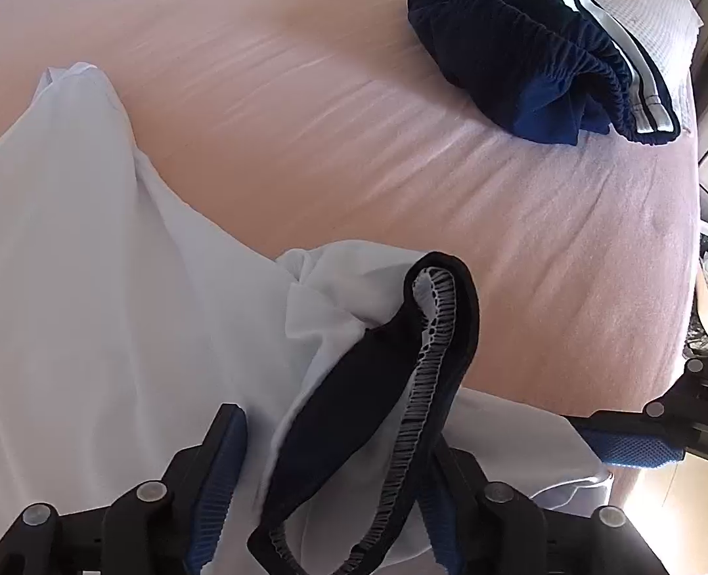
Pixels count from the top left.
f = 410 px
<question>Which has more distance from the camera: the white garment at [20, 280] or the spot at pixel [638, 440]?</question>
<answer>white garment at [20, 280]</answer>
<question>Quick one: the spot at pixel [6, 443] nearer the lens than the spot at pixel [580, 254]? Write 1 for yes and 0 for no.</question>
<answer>1</answer>
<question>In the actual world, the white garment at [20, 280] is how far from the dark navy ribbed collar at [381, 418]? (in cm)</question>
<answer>17.3</answer>
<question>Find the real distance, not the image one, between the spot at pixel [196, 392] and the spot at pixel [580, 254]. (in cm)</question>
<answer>17.7</answer>
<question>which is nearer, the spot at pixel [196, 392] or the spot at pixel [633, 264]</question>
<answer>spot at pixel [196, 392]</answer>
